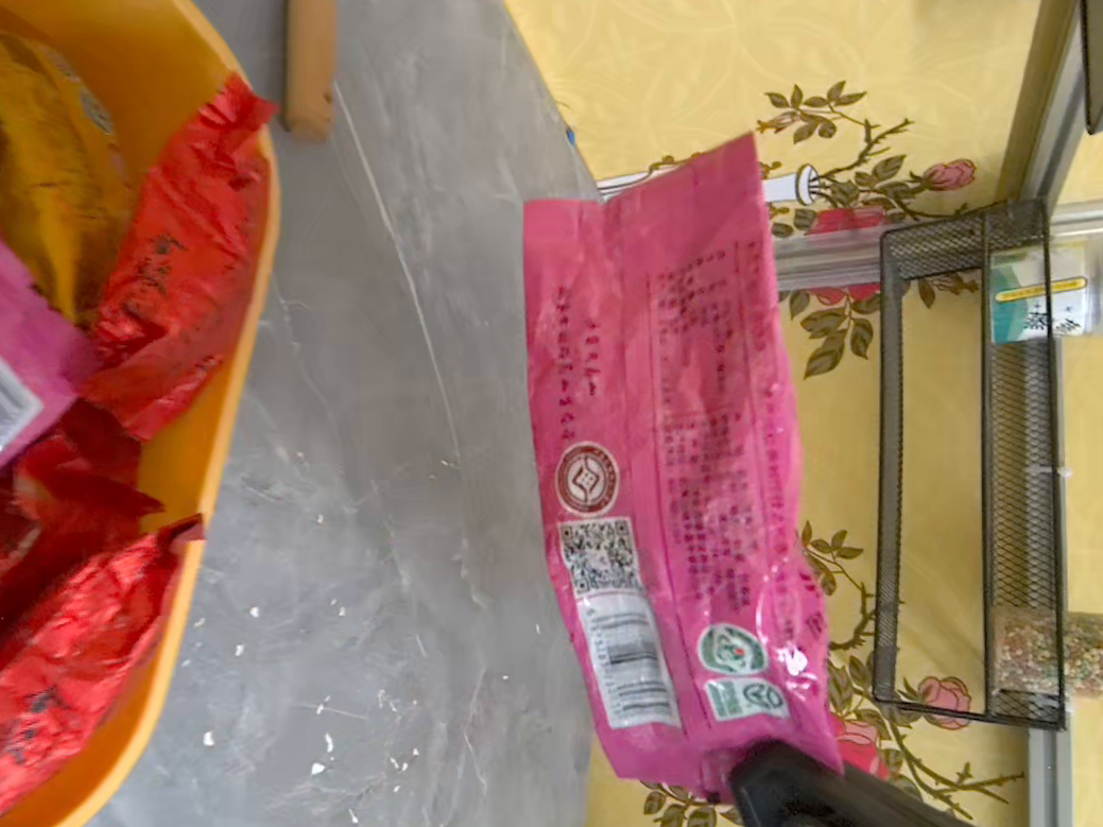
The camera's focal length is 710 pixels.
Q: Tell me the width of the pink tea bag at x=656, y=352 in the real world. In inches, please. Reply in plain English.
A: Measured across, the pink tea bag at x=656, y=352 comes to 2.1in.
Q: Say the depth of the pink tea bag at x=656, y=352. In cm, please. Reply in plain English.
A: The range from the camera to the pink tea bag at x=656, y=352 is 15.0cm.
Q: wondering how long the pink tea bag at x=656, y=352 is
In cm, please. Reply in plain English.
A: The true length of the pink tea bag at x=656, y=352, not its pixel size, is 13.2cm.
